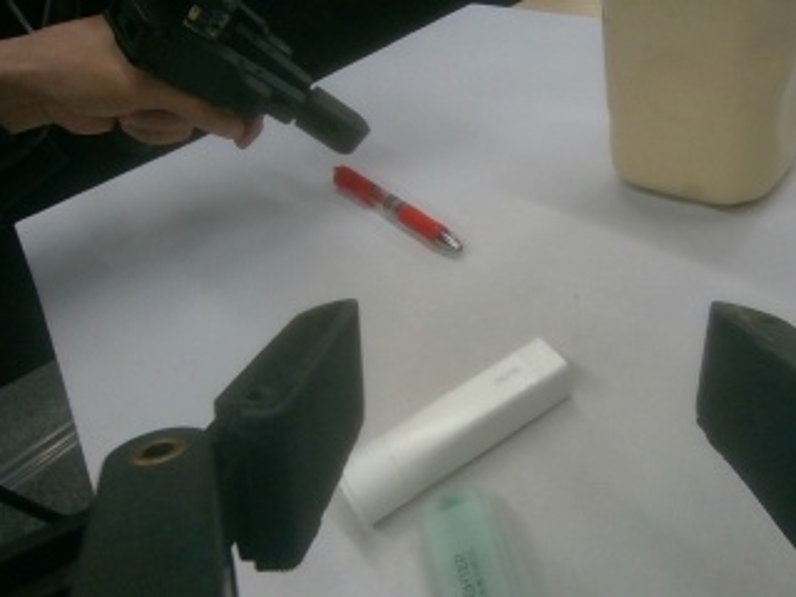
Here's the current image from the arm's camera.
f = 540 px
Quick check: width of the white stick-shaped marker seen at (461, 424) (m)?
0.024 metres
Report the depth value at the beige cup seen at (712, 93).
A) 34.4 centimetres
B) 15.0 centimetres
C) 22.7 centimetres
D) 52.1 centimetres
C)
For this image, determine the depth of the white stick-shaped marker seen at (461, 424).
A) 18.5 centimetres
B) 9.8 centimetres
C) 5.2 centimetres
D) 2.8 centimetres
A)
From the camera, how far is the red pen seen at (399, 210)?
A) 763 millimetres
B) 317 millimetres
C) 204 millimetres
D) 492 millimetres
B)
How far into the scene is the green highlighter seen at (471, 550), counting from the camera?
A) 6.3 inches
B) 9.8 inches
A)
